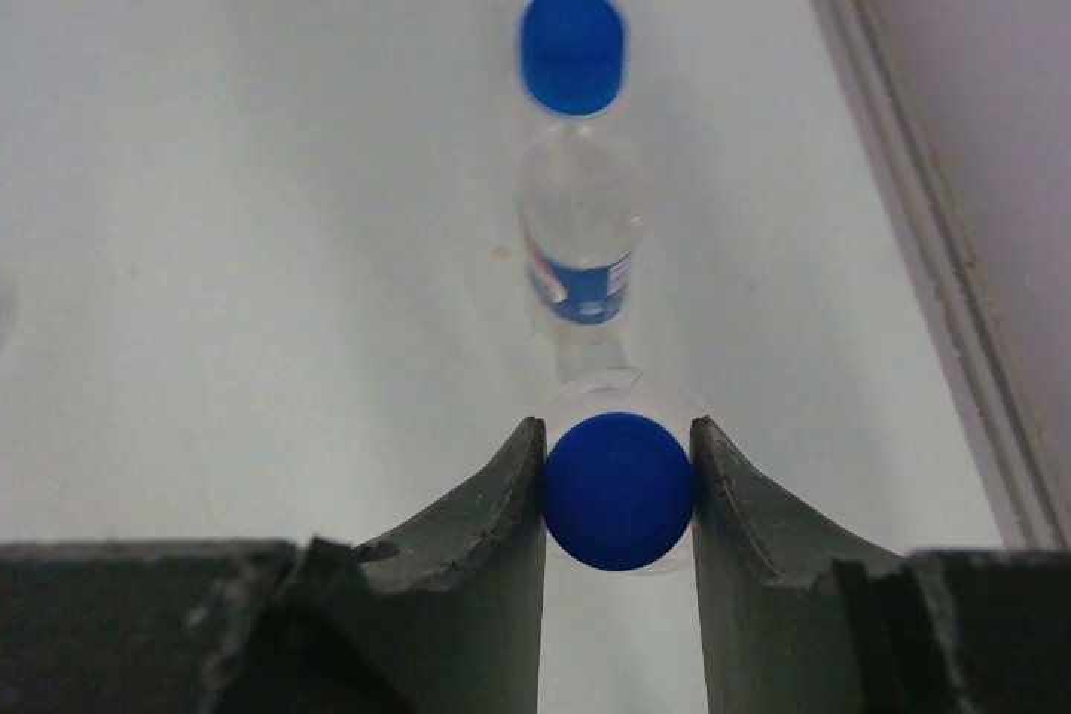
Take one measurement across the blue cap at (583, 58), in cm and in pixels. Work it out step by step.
True span ≈ 2.8 cm
Edges: (521, 58), (624, 58)
Span in the image = 624 − 521 = 103 px
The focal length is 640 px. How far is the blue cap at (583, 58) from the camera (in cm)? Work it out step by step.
Distance = focal length × true span ÷ span in the image = 640 × 2.8 ÷ 103 = 17.4 cm
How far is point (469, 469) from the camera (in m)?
0.366
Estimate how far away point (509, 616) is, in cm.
9.2
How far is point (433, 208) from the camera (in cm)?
40.7
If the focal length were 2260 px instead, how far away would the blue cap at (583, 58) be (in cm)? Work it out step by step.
Distance = focal length × true span ÷ span in the image = 2260 × 2.8 ÷ 103 = 61.4 cm
